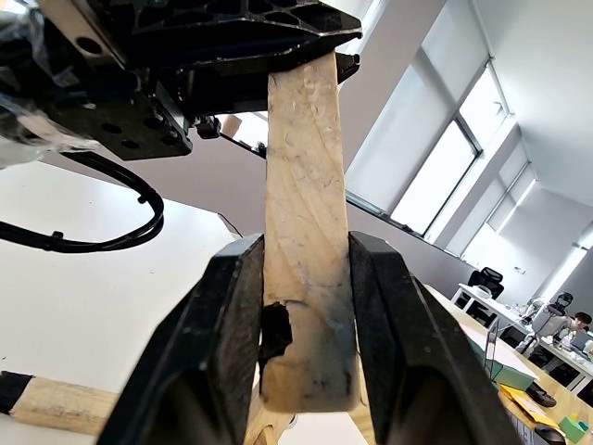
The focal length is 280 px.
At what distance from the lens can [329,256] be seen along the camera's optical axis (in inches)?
3.52

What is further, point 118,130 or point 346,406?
point 118,130

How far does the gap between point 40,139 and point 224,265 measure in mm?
142

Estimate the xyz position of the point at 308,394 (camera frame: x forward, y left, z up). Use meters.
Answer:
(0.078, -0.001, -0.045)

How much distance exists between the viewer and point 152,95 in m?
0.11

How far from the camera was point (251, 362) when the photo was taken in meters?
0.07

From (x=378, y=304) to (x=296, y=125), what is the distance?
0.242 feet

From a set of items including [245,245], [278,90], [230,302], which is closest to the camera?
[230,302]

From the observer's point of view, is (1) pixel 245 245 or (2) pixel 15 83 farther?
(2) pixel 15 83

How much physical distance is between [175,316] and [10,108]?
0.478ft

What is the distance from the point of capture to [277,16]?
0.362 ft

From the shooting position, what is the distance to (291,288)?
3.38 inches

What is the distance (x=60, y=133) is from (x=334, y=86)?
0.423ft

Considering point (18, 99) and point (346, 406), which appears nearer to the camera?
point (346, 406)

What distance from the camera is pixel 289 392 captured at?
7.8 centimetres

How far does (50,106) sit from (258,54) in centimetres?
9.2

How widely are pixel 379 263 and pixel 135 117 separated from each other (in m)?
0.11

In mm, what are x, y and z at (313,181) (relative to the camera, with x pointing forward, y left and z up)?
(100, -4, 17)

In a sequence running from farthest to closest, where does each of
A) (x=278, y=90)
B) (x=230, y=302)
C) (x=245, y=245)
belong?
(x=278, y=90), (x=245, y=245), (x=230, y=302)

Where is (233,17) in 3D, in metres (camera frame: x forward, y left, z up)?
(0.104, 0.026, 0.079)

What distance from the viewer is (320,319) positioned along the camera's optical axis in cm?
8.4

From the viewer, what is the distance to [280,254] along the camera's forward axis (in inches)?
3.51

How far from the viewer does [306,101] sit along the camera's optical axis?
0.359 feet
